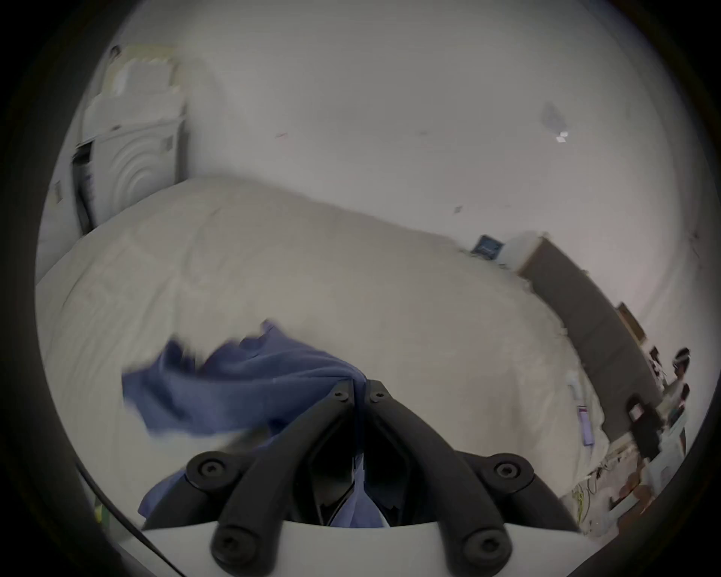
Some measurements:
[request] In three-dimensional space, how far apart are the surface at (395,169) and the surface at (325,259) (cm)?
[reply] Best guess: 65.4cm.
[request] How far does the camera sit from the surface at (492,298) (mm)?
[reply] 708mm from the camera.
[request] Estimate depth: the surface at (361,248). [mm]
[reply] 678mm.
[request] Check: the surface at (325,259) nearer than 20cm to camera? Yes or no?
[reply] no
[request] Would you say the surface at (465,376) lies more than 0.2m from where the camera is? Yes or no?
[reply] yes
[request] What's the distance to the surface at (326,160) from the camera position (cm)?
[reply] It's 89.1cm away.
